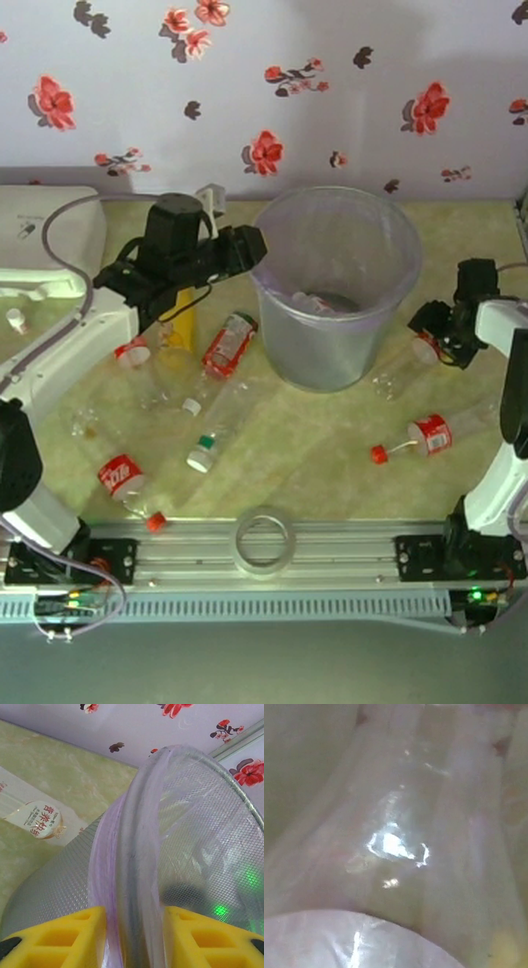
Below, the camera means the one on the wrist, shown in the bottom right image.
Quick one: depth of the surface at <329, 961>? Give it in cm. No need to be exact.
6 cm
What's the camera's distance to the surface at <461, 828>? Give it in cm. No need to be exact.
8 cm
If you measured straight from the surface at <329, 786> to the surface at <460, 873> with a ruler, what would you get? Give it in cm. No need to be exact.
4 cm
How far is the surface at <423, 795> from me, looking through this camera? Give it in cm. No need to be exact.
8 cm
What distance separates the surface at <460, 873> from the camera? Give it in cm. No need to be exact.
8 cm
Can you estimate how far the surface at <504, 791> is from the surface at <329, 961>? Give it in cm. No need to be exact.
6 cm
If you stretched a string from the surface at <265, 726> straight to the surface at <423, 795>, how long would it be? Give it in cm. No need to be exact.
5 cm
